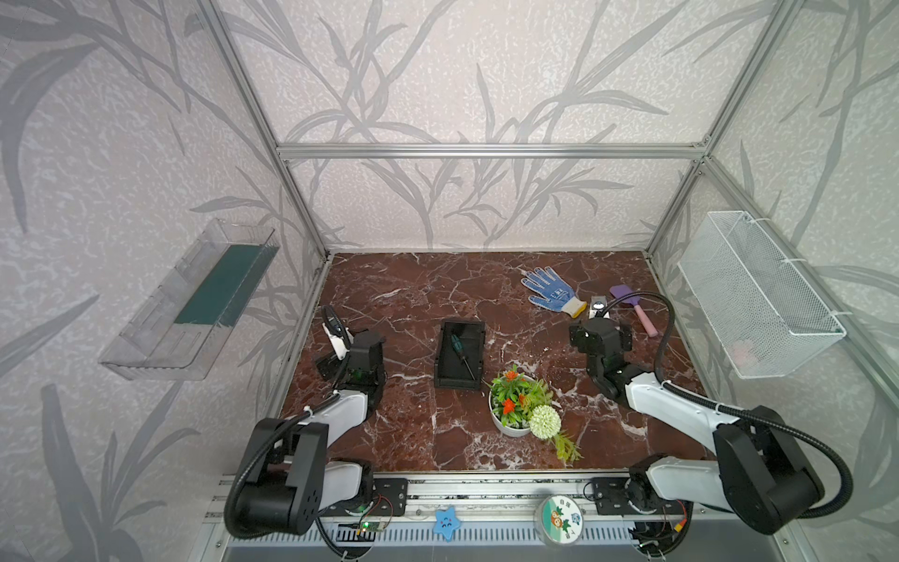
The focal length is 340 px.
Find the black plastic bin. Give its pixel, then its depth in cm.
(459, 361), 96.0 cm
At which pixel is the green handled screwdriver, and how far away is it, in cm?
(455, 341), 97.8 cm
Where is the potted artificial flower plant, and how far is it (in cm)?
(522, 403), 70.1 cm
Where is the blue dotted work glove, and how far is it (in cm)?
(556, 296), 110.7 cm
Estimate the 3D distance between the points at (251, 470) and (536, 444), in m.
0.612
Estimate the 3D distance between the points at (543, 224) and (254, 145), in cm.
88.2
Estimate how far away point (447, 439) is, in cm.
83.7
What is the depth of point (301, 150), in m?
0.948
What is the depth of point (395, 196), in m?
1.104
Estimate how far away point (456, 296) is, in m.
1.114
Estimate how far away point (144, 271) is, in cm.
60.3
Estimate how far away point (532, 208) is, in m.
1.147
